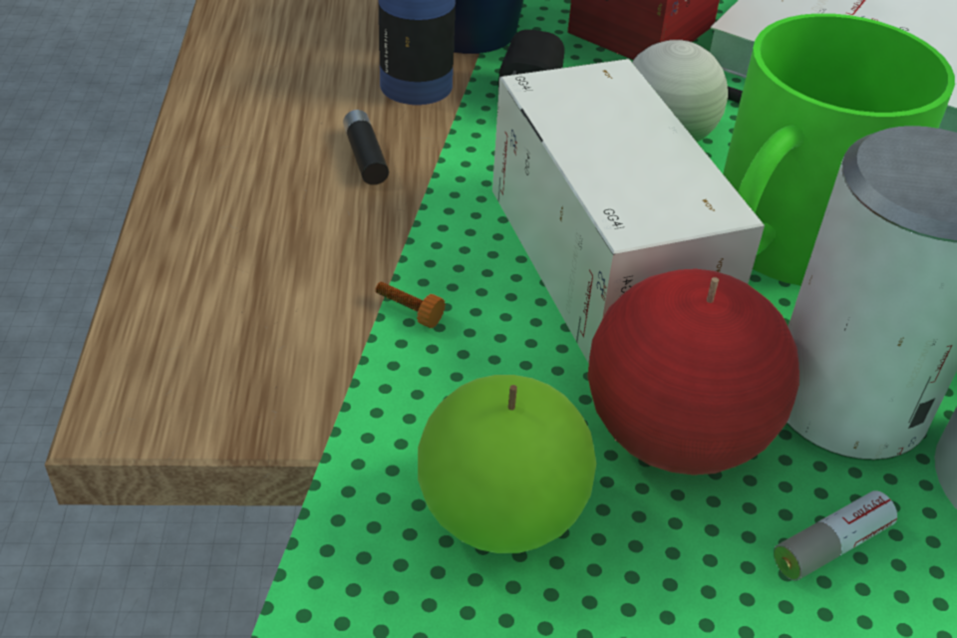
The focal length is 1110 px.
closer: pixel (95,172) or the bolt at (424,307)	bolt at (424,307)
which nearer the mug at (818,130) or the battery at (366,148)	mug
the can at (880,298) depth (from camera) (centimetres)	39.3
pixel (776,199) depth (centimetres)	50.5
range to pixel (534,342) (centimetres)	49.2
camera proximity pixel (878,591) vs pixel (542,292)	pixel (878,591)
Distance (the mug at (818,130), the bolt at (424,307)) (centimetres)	18.6
